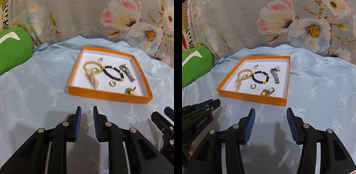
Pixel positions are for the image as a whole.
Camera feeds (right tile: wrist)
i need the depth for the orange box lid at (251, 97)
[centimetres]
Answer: 19.6 centimetres from the camera.
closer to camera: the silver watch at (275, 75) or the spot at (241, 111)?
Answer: The spot at (241, 111) is the nearer one.
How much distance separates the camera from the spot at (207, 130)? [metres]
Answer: The spot at (207, 130) sits about 0.139 metres away.
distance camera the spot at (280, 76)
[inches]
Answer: I'd say 10.6 inches.
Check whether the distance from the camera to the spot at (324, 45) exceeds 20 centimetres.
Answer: Yes.
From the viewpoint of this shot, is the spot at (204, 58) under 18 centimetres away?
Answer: No.
